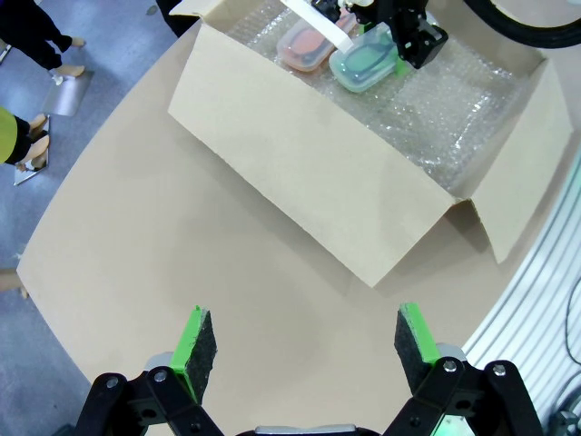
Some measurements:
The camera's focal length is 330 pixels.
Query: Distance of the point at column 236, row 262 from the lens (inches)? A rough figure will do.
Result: ~16 in
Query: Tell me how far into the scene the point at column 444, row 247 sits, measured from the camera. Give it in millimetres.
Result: ~374 mm
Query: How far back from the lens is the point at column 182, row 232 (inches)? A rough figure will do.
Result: ~16 in
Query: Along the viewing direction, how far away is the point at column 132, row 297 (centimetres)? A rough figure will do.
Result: ~41 cm
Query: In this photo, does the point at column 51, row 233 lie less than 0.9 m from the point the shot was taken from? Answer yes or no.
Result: Yes
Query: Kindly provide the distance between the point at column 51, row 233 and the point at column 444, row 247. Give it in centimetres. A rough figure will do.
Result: ~59 cm
